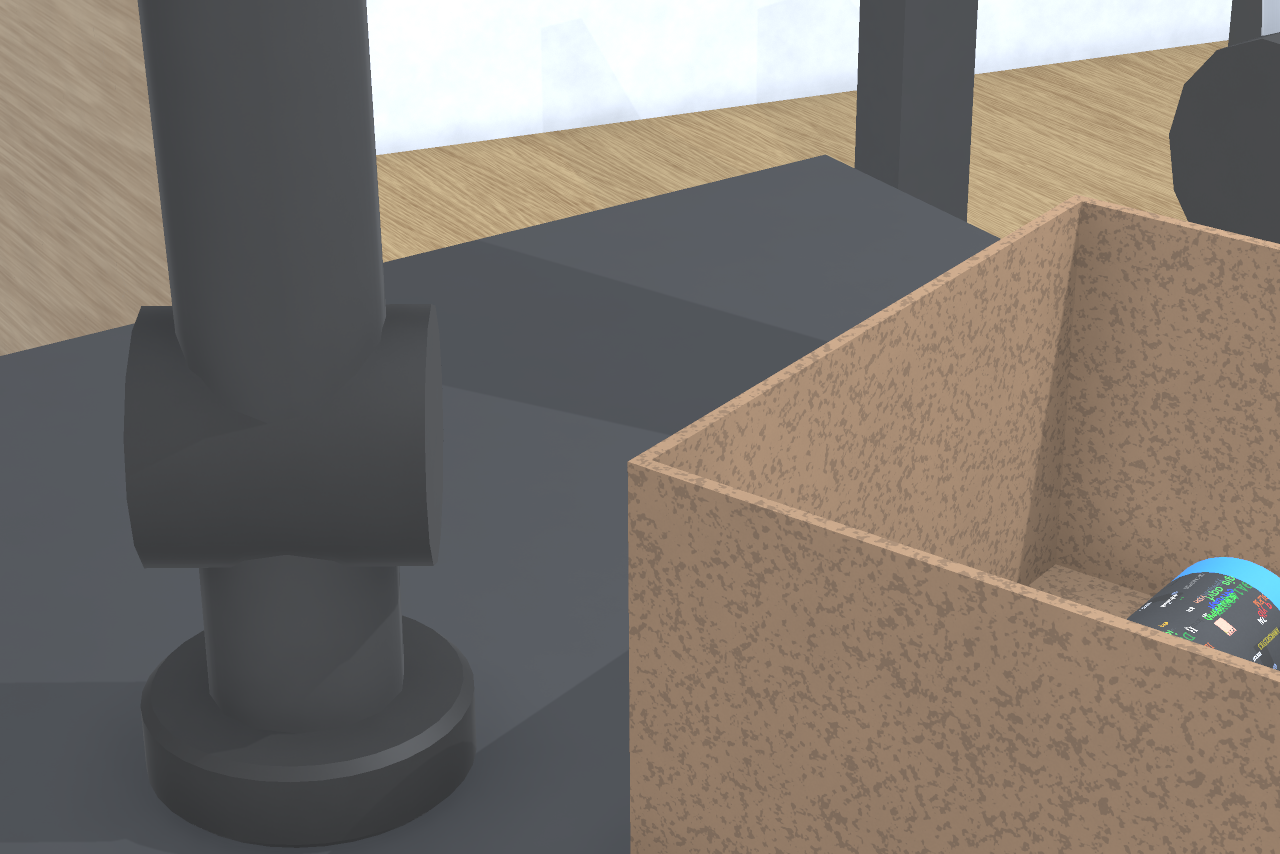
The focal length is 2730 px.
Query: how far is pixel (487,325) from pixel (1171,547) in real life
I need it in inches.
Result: 16.6 inches.
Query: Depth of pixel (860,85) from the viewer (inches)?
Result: 125.2 inches.
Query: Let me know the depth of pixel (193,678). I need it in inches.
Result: 40.6 inches.
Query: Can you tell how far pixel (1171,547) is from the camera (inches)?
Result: 44.6 inches.
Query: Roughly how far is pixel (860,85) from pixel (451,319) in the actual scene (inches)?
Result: 72.0 inches.
